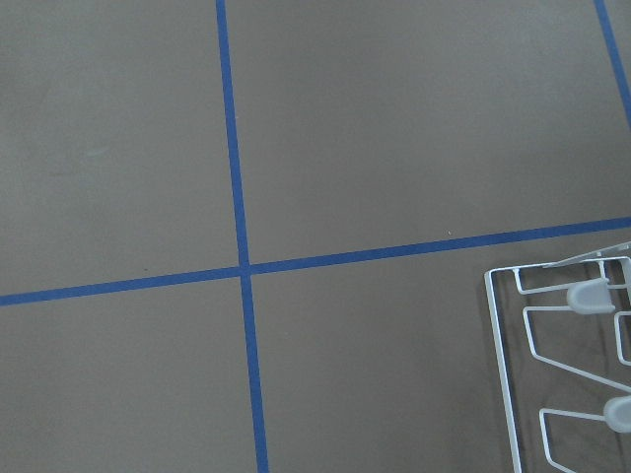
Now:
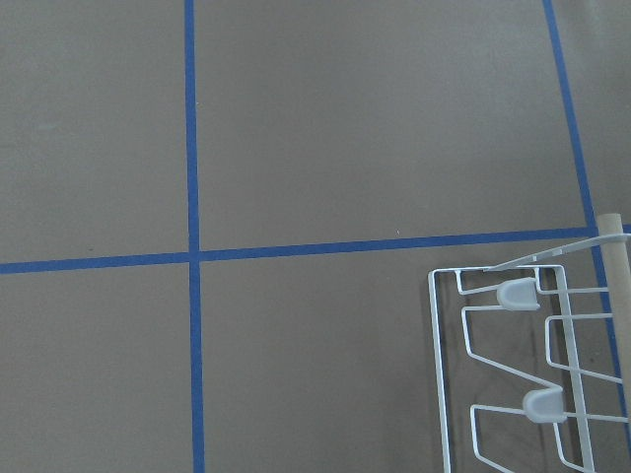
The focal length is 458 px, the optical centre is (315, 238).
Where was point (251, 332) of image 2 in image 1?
[306, 343]
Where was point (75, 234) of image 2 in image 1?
[129, 255]
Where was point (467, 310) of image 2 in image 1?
[529, 311]
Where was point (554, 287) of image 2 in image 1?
[622, 280]
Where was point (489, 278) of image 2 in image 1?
[550, 275]
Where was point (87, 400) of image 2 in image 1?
[151, 417]
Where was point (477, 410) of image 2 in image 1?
[547, 414]
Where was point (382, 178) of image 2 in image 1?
[428, 179]
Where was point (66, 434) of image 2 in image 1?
[134, 451]
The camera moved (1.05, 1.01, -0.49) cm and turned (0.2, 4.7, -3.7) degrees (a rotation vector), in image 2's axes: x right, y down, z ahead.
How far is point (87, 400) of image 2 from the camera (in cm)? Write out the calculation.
In image 1: (151, 417)
Lens distortion: small
Corrected for the turn = (151, 417) rotated by (-0.2, -4.7, 3.7) degrees = (95, 413)
Shift in y = 413 − 400 = 13 px
Pixels from centre = 413 − 238 = 175 px
Depth = (focal length × move down − pixels from centre × move ahead) ÷ shift = (458 × 1.01 − 175 × (-0.49)) ÷ 13 = (462.58 − (-85.75)) ÷ 13 = 548.33 ÷ 13 = 42.2 cm
